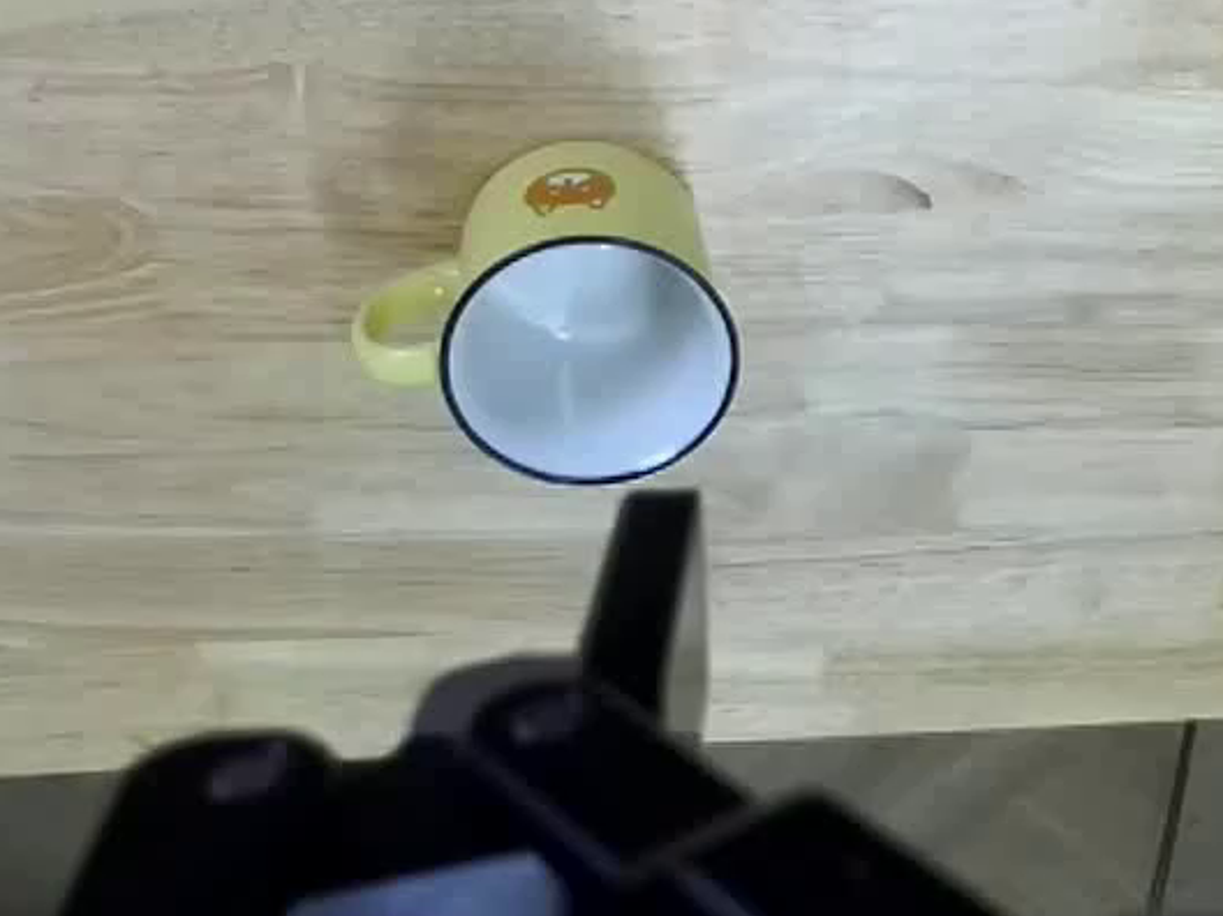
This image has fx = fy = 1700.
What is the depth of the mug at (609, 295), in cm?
56.0
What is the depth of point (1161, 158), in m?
0.642
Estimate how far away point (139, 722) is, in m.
0.713
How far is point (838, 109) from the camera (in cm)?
61.0
